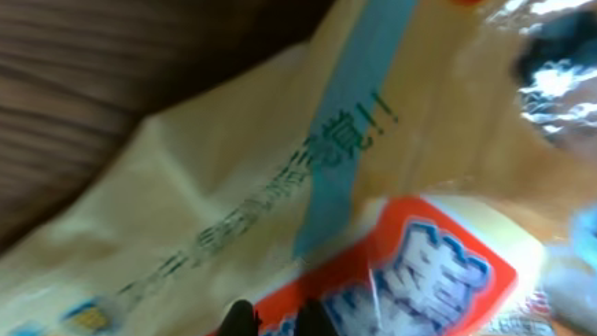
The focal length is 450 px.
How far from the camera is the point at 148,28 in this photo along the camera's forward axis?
0.12 metres

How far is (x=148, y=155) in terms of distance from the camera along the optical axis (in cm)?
12.9

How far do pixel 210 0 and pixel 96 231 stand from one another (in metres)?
0.08

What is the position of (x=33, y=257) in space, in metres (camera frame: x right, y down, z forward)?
(-0.089, 0.030, 0.143)

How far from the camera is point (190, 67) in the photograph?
0.393ft

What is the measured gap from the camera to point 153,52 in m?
0.12

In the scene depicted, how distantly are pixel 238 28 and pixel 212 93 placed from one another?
1.9 centimetres

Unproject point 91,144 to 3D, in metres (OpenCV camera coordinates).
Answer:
(-0.062, -0.007, 0.129)

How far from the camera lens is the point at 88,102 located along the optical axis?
12.4 centimetres

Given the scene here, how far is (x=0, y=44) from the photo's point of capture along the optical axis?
11.7 cm

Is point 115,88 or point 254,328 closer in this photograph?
point 254,328

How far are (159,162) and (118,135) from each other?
0.048ft

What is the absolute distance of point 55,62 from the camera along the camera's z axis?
11.9cm

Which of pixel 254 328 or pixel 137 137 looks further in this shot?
pixel 137 137

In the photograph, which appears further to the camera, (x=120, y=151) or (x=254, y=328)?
(x=120, y=151)

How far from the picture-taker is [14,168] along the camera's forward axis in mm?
133

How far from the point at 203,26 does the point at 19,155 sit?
7.1 cm

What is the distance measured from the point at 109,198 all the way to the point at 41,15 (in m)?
0.06

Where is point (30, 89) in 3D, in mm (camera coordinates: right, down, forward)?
(-77, -22, 122)

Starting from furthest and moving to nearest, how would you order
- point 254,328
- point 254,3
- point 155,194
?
point 155,194, point 254,3, point 254,328

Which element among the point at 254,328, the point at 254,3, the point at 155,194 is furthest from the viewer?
the point at 155,194

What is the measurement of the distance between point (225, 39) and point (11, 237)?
101mm

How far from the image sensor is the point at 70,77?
0.12m
